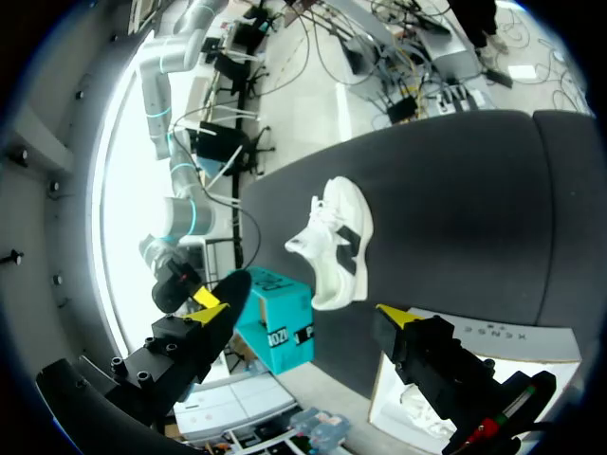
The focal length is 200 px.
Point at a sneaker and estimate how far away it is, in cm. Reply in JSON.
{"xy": [337, 241], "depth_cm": 39.6}
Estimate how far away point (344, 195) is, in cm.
40.9
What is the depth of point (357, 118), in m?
1.268
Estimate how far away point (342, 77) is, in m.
1.325
